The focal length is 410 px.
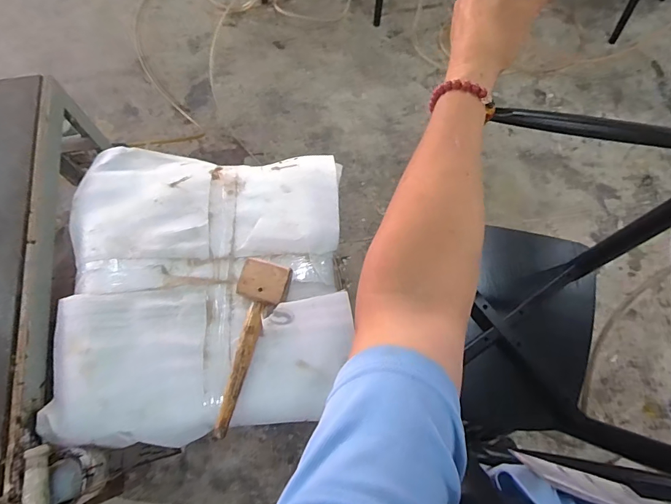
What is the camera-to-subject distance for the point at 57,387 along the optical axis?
669 millimetres

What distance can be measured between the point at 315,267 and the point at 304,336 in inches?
5.33

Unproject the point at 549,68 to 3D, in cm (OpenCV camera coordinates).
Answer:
(96.2, -82.3, 181.7)

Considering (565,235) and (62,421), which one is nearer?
(62,421)

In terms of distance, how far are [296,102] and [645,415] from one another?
1.659 metres

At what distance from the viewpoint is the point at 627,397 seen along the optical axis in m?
1.290

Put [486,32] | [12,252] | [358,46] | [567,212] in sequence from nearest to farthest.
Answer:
[486,32], [12,252], [567,212], [358,46]

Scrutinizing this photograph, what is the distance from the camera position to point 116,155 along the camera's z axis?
0.829 m

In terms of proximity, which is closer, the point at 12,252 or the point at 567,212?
the point at 12,252

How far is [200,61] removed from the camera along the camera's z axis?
184.9 centimetres

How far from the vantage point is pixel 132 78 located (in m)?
1.752

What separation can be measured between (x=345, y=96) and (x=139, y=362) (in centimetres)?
142.0

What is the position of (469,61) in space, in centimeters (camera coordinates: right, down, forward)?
(11.7, -16.7, 35.4)

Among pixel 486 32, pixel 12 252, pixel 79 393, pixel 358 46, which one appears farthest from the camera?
pixel 358 46

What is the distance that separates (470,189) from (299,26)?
194.5 cm

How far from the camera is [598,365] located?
1367mm

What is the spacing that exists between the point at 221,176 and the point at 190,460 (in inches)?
32.94

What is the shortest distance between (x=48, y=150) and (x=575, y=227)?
163.0 cm

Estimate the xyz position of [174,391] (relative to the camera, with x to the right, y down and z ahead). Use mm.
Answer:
(-255, 221, 652)

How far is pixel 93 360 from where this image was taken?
641 mm

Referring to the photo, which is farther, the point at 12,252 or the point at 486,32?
the point at 12,252

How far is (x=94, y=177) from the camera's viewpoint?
0.800 meters

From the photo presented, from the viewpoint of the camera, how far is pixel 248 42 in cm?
184.8
